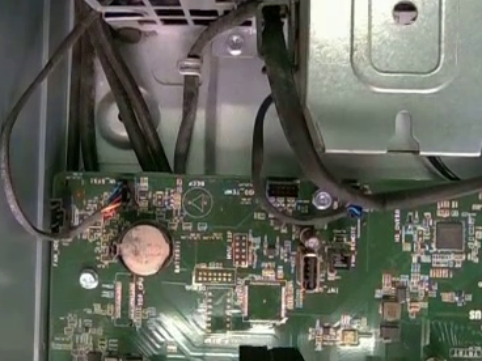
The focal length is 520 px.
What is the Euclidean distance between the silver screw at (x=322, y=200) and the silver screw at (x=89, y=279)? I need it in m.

0.100 m.

